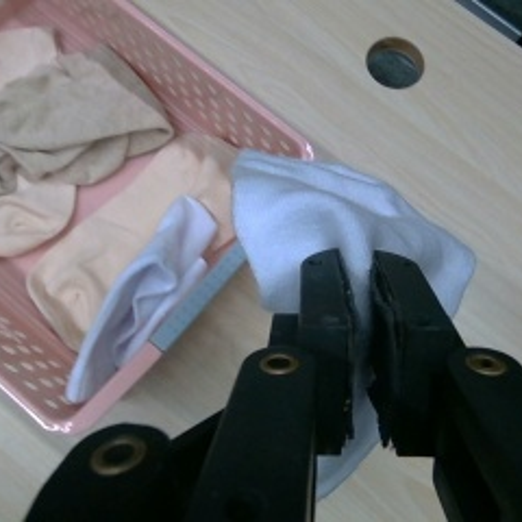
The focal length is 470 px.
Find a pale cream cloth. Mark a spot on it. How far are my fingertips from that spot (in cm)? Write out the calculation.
Where the fingertips would meet: at (352, 288), depth ≈ 11.2 cm
Pale cream cloth: at (72, 118), depth ≈ 33.3 cm
Ahead = object depth - fingertip depth = 33.3 - 11.2 = 22.1 cm
Right of the fingertips ≈ -18.0 cm
Down from the fingertips ≈ -10.7 cm
Straight-line distance = √(ahead² + right² + down²) = √(22.1² + (-18.0)² + (-10.7)²) = 30.4 cm
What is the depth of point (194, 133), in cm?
36.2
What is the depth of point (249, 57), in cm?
38.5
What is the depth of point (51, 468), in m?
0.310
